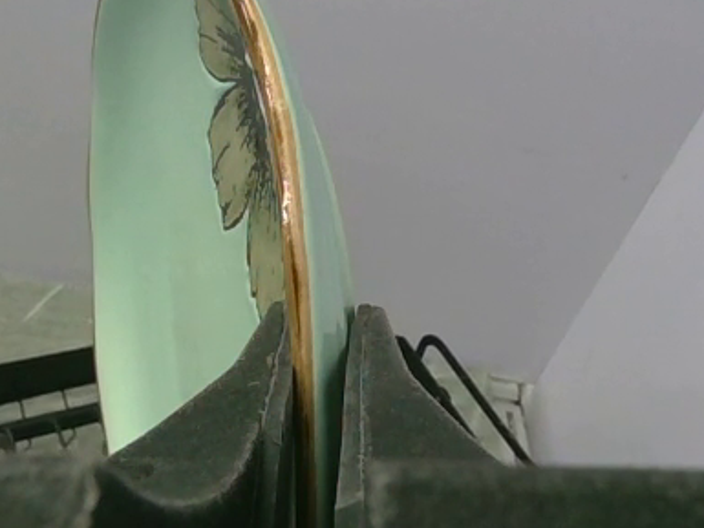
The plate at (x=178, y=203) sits 22.5 cm from the camera.
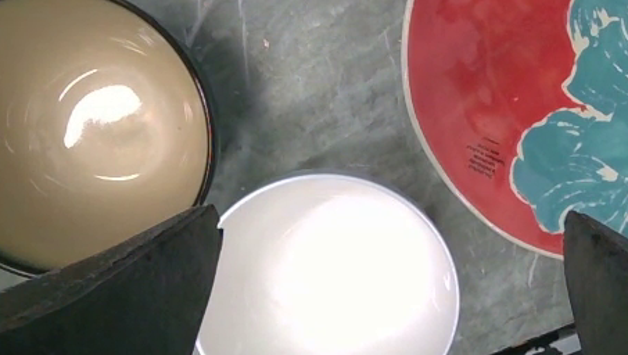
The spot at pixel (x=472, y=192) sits 28.9 cm from the camera.
